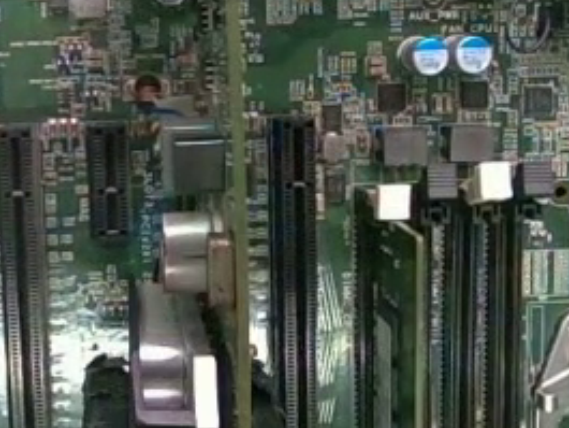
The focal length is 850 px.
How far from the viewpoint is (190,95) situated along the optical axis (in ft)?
0.62

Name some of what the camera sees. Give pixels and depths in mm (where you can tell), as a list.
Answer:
- motherboard (67, 63): 183 mm
- gpu (241, 162)

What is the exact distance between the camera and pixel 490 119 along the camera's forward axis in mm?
203

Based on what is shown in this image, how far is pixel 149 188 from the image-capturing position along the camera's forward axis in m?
0.19

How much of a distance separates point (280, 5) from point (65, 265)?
0.252 ft

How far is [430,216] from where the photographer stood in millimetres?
193

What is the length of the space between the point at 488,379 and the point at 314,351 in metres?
0.04

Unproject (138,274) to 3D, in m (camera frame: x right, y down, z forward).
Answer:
(-0.034, 0.014, 0.195)

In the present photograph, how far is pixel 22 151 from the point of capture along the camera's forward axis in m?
0.18

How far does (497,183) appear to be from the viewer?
18.7 centimetres

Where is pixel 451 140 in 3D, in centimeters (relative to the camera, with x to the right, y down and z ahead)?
(3.7, -1.7, 19.8)

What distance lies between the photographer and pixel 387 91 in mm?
197

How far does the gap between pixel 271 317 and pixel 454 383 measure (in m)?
0.05

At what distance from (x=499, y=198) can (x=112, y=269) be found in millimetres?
85

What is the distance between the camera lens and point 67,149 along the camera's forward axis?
0.19 m
